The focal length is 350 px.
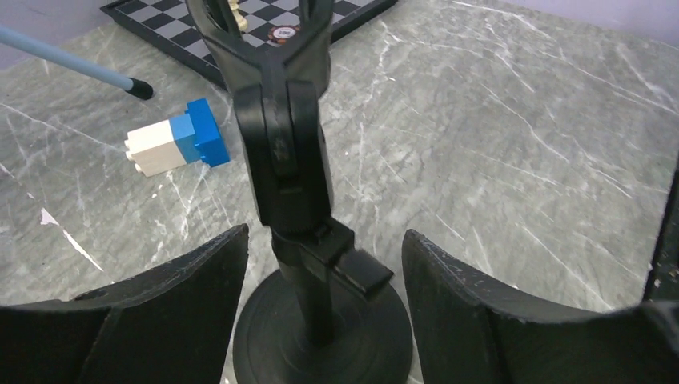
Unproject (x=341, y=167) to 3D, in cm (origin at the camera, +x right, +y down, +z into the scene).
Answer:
(0.3, -2.5, 32.1)

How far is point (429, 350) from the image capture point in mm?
102

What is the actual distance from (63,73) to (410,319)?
1.654 ft

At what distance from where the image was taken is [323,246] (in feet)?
0.35

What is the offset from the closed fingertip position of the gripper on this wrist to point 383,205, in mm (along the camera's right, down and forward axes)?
(44, -8, 145)

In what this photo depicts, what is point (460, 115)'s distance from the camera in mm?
359

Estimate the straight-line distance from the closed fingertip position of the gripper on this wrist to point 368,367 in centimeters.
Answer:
10.7

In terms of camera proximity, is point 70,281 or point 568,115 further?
point 568,115

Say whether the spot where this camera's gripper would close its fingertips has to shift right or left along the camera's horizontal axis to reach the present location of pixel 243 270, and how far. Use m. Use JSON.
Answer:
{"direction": "left", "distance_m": 0.033}

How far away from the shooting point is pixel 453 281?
0.290 feet

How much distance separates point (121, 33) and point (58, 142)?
0.22 m

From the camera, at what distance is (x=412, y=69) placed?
41.2 cm

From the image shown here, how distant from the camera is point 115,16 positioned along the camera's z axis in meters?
0.48

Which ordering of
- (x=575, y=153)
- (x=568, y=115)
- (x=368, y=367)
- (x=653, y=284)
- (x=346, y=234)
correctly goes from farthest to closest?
(x=568, y=115), (x=575, y=153), (x=653, y=284), (x=368, y=367), (x=346, y=234)

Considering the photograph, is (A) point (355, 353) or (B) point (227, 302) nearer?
(B) point (227, 302)

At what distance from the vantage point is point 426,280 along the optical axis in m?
0.11

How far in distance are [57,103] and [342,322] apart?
0.42 meters

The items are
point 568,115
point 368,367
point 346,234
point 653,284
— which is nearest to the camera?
point 346,234

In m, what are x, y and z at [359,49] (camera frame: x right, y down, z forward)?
(0.027, -0.186, 0.442)

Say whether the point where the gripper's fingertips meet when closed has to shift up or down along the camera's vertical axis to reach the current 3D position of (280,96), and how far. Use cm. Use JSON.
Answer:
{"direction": "up", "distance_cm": 3.8}

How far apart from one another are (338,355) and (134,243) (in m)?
0.19

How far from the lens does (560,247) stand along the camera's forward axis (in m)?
0.26

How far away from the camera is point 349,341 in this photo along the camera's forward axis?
214 mm

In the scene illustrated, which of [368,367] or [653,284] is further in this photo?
[653,284]

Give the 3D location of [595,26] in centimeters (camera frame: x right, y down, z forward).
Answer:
(34.5, -22.6, 46.0)

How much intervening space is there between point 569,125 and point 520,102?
53mm

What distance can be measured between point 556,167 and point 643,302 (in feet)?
0.41
